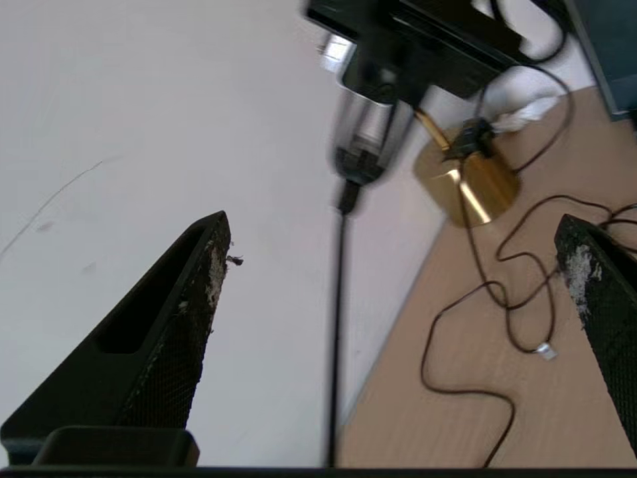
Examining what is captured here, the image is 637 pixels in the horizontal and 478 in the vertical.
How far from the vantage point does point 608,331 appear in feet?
0.312

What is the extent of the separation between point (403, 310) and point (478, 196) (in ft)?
0.600

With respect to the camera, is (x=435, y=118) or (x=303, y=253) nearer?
(x=303, y=253)

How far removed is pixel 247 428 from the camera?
0.447 metres

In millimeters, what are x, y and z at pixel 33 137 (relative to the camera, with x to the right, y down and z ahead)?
(-233, -84, 380)

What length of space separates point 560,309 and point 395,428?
21.2cm

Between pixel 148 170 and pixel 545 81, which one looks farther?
pixel 545 81

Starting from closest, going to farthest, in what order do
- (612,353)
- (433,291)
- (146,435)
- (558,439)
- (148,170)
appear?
(146,435) < (612,353) < (558,439) < (148,170) < (433,291)

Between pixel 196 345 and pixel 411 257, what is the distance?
53.1cm

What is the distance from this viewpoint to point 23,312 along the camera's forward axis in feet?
1.182

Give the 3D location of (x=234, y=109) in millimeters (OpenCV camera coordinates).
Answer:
(-90, -141, 485)

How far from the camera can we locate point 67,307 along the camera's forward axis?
37.6 centimetres

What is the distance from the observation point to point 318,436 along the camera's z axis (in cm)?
49.7

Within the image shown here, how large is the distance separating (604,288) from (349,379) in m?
0.468

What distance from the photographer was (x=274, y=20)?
532mm

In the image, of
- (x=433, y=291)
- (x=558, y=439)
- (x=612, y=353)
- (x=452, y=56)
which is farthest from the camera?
(x=433, y=291)

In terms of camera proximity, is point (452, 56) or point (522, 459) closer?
point (452, 56)

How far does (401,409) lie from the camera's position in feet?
1.539

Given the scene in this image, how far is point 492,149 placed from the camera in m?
0.551

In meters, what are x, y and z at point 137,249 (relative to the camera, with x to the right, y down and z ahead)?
(-0.163, 0.010, 0.412)

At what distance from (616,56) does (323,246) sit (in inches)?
16.45

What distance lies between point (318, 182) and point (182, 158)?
0.164 metres

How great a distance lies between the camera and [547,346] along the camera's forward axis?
398mm
